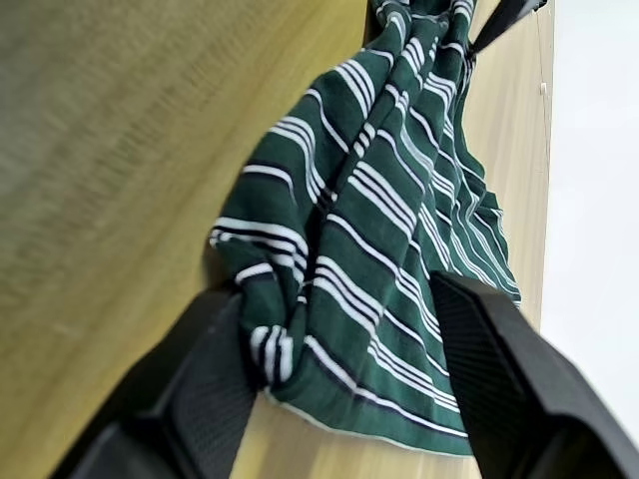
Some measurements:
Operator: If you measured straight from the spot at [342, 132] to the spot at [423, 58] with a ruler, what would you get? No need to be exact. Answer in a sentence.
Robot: The estimated distance from the spot at [423, 58] to the spot at [342, 132] is 89 mm.
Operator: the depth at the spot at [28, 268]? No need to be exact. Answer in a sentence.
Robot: The spot at [28, 268] is at a depth of 67 mm.
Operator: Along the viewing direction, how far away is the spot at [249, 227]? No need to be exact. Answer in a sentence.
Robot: The spot at [249, 227] is at a depth of 88 mm.
